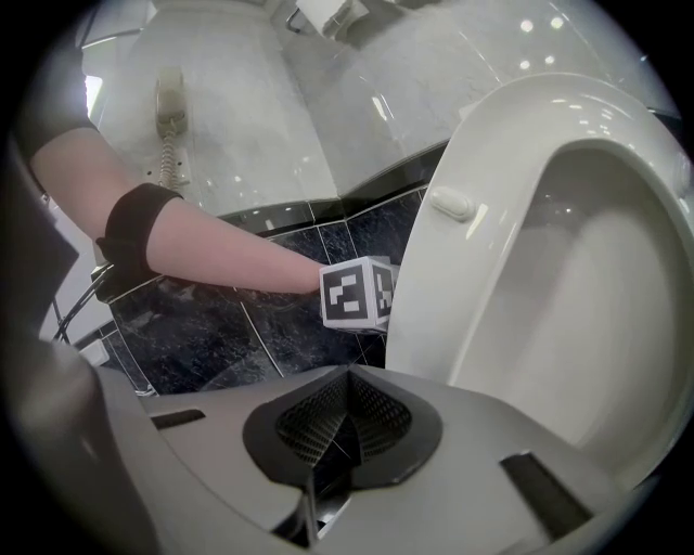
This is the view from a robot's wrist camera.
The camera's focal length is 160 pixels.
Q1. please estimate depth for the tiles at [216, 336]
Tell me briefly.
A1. It's 9.7 in away.

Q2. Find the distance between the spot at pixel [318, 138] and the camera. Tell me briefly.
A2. I'd estimate 15.7 in.

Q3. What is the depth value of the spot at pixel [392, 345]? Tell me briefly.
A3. Looks like 6.1 in.

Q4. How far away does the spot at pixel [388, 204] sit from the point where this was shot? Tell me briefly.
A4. 14.1 in.

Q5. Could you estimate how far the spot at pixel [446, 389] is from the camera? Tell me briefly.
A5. Close to 2.6 in.

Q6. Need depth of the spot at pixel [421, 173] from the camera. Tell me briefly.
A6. 11.0 in from the camera.

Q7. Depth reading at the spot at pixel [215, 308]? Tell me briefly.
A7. Somewhere near 9.8 in.

